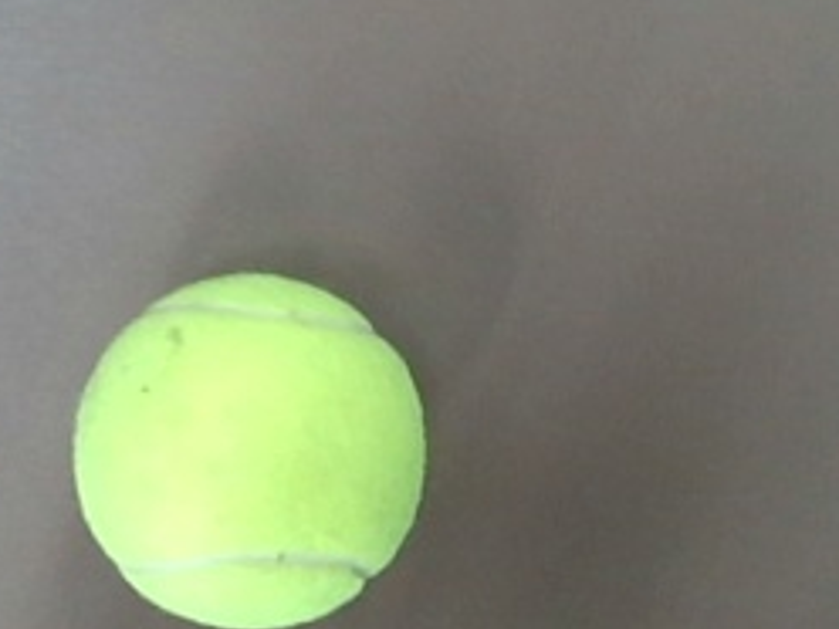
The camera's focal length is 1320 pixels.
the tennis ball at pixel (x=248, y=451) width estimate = 6.4cm
